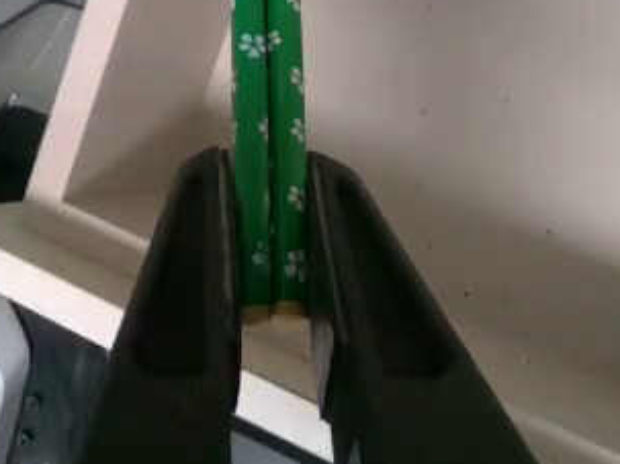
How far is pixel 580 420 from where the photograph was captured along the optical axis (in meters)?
0.280

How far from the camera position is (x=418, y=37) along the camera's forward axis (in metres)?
0.387

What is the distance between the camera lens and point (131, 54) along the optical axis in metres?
0.301

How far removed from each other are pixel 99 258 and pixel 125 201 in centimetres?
6.0

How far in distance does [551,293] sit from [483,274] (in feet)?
0.119

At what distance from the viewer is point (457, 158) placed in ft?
1.285

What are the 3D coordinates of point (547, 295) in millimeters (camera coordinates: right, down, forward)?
(128, 34, 391)

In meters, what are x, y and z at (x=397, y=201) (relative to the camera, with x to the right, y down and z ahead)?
(0.049, -0.018, 0.398)

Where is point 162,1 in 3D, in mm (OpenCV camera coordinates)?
(-71, -111, 307)

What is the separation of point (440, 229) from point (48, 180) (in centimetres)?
22.0

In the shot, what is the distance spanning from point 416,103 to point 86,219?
0.200m

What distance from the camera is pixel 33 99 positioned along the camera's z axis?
581mm

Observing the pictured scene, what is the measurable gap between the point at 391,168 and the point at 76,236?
189 millimetres

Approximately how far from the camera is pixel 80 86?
0.932 ft

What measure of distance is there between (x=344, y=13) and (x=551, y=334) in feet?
0.704

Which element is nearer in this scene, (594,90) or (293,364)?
(293,364)

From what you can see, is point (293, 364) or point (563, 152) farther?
point (563, 152)

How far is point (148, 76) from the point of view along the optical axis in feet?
1.074

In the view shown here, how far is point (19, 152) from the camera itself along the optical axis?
598mm

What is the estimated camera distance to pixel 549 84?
0.381m
